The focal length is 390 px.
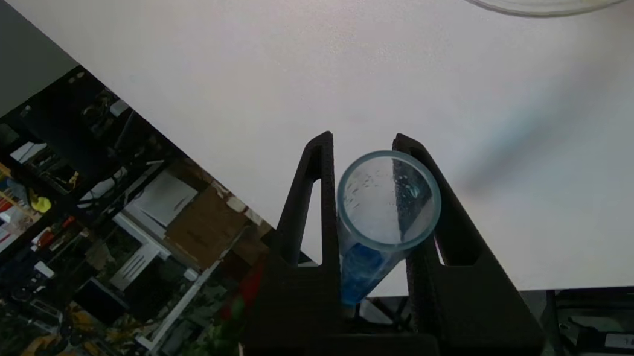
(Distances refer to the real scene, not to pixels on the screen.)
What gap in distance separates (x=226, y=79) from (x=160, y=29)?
6.6cm

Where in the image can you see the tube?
(387,196)

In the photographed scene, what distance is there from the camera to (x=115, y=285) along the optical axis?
98.56 inches

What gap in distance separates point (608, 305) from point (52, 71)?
940mm

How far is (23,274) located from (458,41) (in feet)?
8.55

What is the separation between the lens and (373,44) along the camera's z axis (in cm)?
20.2

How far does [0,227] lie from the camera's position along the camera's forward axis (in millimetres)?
2094

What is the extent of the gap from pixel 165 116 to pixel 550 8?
0.38 m

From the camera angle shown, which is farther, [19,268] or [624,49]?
[19,268]

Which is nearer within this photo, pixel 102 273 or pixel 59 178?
pixel 59 178

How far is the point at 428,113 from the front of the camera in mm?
215

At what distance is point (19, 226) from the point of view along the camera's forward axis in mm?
1965

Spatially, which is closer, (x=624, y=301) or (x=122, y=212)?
(x=624, y=301)

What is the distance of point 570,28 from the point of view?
5.69 inches

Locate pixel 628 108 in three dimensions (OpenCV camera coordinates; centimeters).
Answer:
(12.9, -2.9, 15.3)

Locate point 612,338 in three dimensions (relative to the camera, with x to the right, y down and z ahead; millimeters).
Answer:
(205, 111, 264)

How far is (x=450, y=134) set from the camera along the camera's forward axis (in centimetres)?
21.7

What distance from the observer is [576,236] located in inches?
8.60
